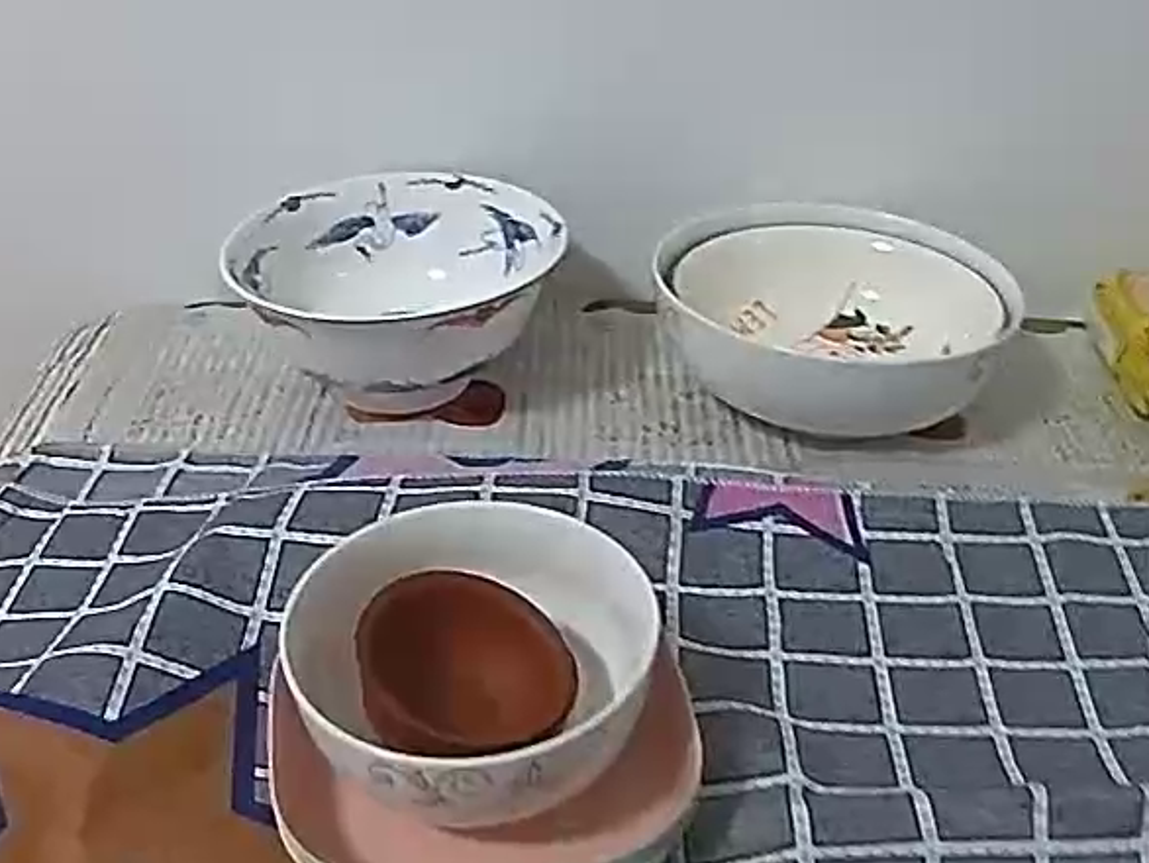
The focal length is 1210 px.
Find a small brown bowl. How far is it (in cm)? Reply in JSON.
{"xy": [465, 669], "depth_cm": 40.6}
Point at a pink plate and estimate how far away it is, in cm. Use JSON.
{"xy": [628, 811], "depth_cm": 38.1}
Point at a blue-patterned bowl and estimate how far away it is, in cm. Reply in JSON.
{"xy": [399, 279], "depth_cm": 67.2}
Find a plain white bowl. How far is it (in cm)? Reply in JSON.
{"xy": [573, 571], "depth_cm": 41.9}
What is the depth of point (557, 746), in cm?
35.0
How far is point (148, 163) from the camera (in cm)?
65.4
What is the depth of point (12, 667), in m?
0.430
